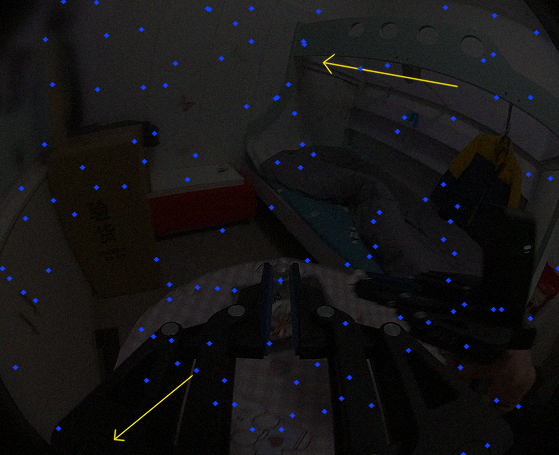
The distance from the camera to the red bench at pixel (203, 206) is 135 centimeters.
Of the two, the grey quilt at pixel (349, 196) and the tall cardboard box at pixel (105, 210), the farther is the grey quilt.
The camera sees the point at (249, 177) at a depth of 163 centimeters.
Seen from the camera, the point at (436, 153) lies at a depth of 139 centimeters.
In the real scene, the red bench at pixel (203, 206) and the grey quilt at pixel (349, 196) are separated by 93 centimeters, point to point.
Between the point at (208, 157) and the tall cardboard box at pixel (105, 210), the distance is 98 centimeters.
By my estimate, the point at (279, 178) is 140 centimeters from the camera.
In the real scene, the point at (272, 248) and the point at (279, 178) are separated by 49 centimeters, point to point.
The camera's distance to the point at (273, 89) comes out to 148 centimeters.
